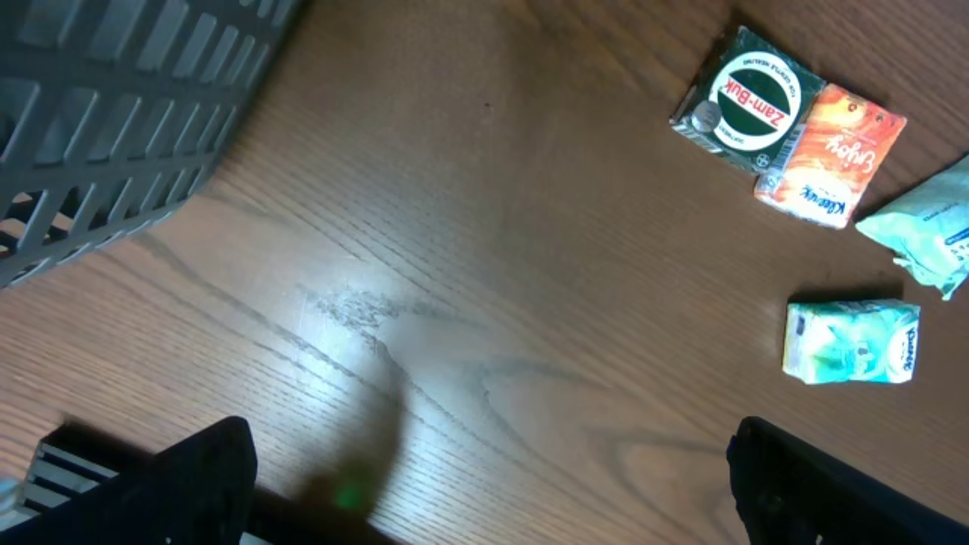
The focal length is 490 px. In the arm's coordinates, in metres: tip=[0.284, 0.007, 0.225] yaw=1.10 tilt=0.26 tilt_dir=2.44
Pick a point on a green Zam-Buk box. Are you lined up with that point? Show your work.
Green Zam-Buk box: at (748, 100)
Where the gripper would land: (465, 252)
Gap right in the image ≈ 0.166 m
Gap up in the image ≈ 0.096 m
Image right, in the arm's axes = (cos(yaw), sin(yaw)) = (cos(1.10), sin(1.10)) = (0.454, 0.891)
Image up, in the arm's axes = (-sin(yaw), cos(yaw)) = (-0.891, 0.454)
Move = gap right × image right + gap up × image up = 0.166 × (0.454, 0.891) + 0.096 × (-0.891, 0.454) = (-0.010, 0.191) m
Target = tip + move = (0.284, 0.007) + (-0.010, 0.191) = (0.274, 0.198) m
Length of the move = √((-0.010)² + 0.191²) = 0.191 m
Lined up (within 0.02 m)? 0.191 ≥ 0.02, so no
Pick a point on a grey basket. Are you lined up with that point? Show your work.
Grey basket: at (132, 73)
Where the gripper would land: (465, 252)
Gap right in the image ≈ -0.116 m
Gap up in the image ≈ 0.084 m
Image right, in the arm's axes = (cos(yaw), sin(yaw)) = (cos(1.10), sin(1.10)) = (0.454, 0.891)
Image up, in the arm's axes = (-sin(yaw), cos(yaw)) = (-0.891, 0.454)
Move = gap right × image right + gap up × image up = -0.116 × (0.454, 0.891) + 0.084 × (-0.891, 0.454) = (-0.128, -0.065) m
Target = tip + move = (0.284, 0.007) + (-0.128, -0.065) = (0.156, -0.058) m
Length of the move = √((-0.128)² + (-0.065)²) = 0.144 m
Lined up (within 0.02 m)? 0.144 ≥ 0.02, so no
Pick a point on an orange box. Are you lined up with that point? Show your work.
Orange box: at (850, 129)
Where the gripper would land: (465, 252)
Gap right in the image ≈ 0.226 m
Gap up in the image ≈ 0.080 m
Image right, in the arm's axes = (cos(yaw), sin(yaw)) = (cos(1.10), sin(1.10)) = (0.454, 0.891)
Image up, in the arm's axes = (-sin(yaw), cos(yaw)) = (-0.891, 0.454)
Move = gap right × image right + gap up × image up = 0.226 × (0.454, 0.891) + 0.080 × (-0.891, 0.454) = (0.031, 0.238) m
Target = tip + move = (0.284, 0.007) + (0.031, 0.238) = (0.315, 0.245) m
Length of the move = √(0.031² + 0.238²) = 0.240 m
Lined up (within 0.02 m)? 0.240 ≥ 0.02, so no
